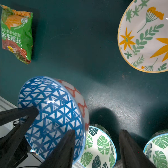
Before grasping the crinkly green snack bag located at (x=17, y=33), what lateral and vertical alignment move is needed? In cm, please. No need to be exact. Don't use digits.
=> Left: twenty-three centimetres, then up: nine centimetres
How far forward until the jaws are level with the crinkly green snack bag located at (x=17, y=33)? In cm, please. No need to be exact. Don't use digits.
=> Twenty-five centimetres
